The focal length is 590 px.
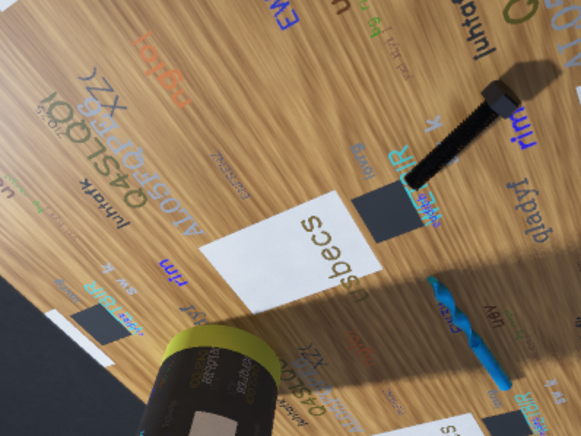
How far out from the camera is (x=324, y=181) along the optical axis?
9.43 inches

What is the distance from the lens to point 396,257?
0.258m

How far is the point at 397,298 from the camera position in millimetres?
272

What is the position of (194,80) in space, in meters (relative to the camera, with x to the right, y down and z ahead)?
(-0.035, -0.049, 0.221)

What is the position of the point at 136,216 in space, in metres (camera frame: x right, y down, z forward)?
(-0.068, 0.000, 0.260)

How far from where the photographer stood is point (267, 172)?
240mm

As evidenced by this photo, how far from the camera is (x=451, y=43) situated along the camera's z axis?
20.3 centimetres

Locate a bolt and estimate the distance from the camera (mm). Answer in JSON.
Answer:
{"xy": [466, 131], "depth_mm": 210}

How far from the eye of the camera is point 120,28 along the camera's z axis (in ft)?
0.697

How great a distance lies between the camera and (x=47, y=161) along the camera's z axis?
24.8cm

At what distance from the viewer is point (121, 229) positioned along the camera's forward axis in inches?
10.45
